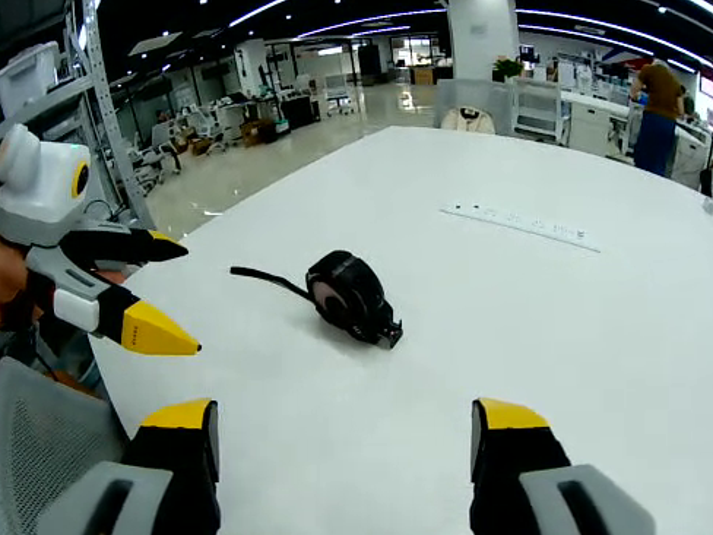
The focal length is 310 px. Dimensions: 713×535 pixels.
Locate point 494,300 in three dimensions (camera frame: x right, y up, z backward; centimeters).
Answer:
(16.6, -4.0, -34.5)

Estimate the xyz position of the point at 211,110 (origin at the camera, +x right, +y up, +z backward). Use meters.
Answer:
(-2.562, 2.773, -4.528)

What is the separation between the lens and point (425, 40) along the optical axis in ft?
15.681

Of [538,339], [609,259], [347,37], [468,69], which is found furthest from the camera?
[347,37]

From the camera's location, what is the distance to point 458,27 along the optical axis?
13.030 feet

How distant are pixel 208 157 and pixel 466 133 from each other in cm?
463.7

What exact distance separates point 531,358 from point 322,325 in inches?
9.25

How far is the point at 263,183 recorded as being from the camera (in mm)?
2941

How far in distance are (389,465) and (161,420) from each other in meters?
0.183

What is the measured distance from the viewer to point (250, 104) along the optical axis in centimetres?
442.8

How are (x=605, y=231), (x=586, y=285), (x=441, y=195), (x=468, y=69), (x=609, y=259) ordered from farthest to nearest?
(x=468, y=69) > (x=441, y=195) > (x=605, y=231) > (x=609, y=259) > (x=586, y=285)

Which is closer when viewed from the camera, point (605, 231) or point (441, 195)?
point (605, 231)

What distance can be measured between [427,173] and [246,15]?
586.1cm

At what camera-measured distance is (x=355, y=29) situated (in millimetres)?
4848

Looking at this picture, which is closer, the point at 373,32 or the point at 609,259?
the point at 609,259

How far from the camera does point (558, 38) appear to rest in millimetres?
3656

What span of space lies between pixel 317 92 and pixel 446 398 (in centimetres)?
594.4

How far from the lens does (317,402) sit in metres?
0.273

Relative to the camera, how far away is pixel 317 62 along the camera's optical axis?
498.5 cm

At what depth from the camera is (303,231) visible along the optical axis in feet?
1.744

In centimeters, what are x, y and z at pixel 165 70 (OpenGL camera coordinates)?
(-388.0, 400.6, -447.6)

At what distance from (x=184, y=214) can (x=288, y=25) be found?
473.2cm

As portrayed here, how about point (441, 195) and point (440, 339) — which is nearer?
point (440, 339)
